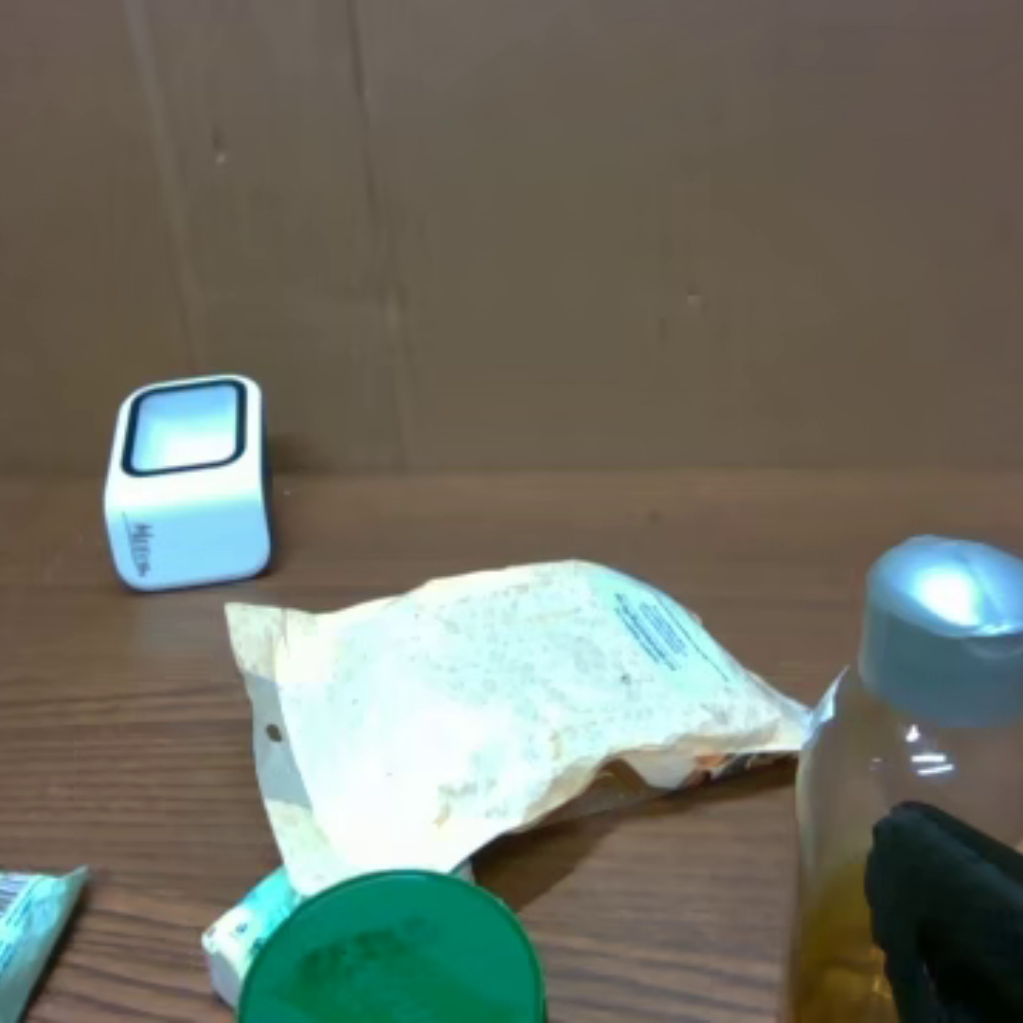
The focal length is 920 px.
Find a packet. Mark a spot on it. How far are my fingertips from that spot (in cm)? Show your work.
Where the fingertips would meet: at (426, 846), depth: about 9.5 cm
Packet: at (529, 680), depth: about 34.9 cm
Ahead = object depth - fingertip depth = 34.9 - 9.5 = 25.4 cm
Right of the fingertips: about 3.8 cm
Down from the fingertips: about 3.0 cm
Total distance = sqrt(ahead^2 + right^2 + down^2) = sqrt(25.4^2 + 3.8^2 + 3.0^2) = 25.9 cm
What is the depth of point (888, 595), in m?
0.172
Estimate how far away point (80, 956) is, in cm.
30.8
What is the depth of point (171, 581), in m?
0.525
